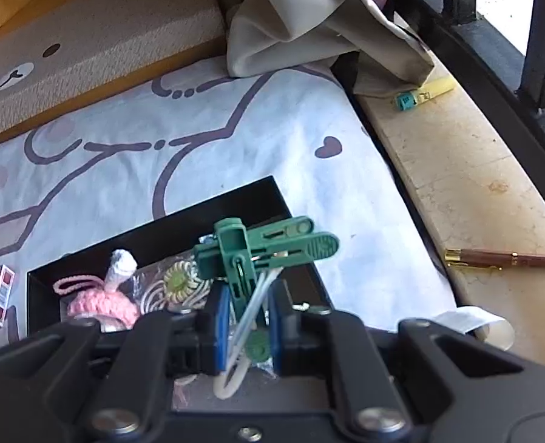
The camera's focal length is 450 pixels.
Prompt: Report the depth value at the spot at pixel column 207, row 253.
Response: about 14.6 centimetres

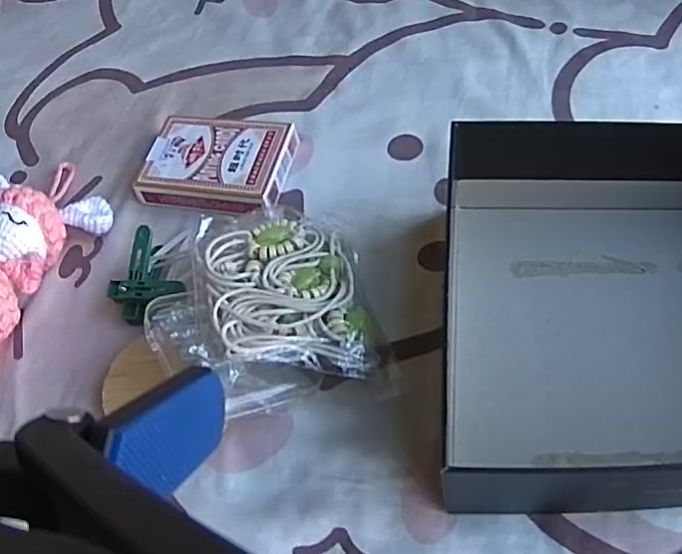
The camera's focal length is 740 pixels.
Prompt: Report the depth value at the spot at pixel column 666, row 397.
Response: about 32.7 centimetres

